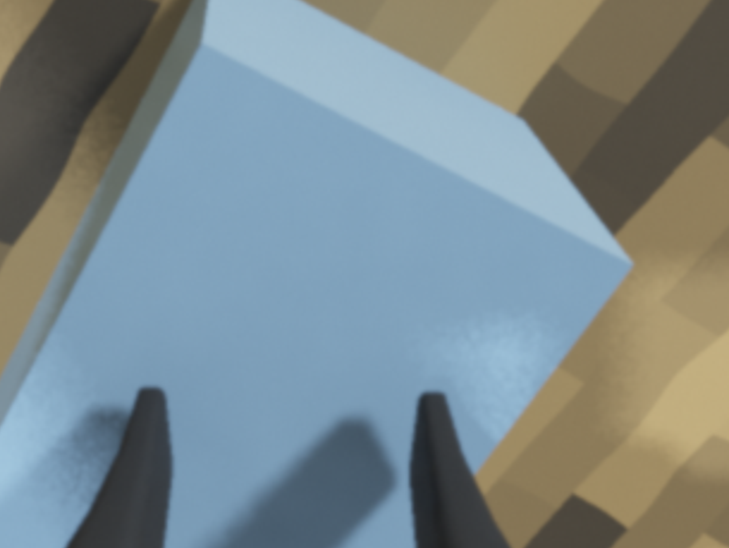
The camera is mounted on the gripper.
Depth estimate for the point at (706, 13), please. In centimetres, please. Its depth is about 14.9 centimetres.
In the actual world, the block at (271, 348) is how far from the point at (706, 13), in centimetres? Close to 8.4 centimetres.
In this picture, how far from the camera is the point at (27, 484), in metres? Its depth is about 0.117 metres.
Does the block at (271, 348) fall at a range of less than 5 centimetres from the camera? No.
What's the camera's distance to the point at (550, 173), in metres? Approximately 0.130 metres.
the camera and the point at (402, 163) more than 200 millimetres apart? No.
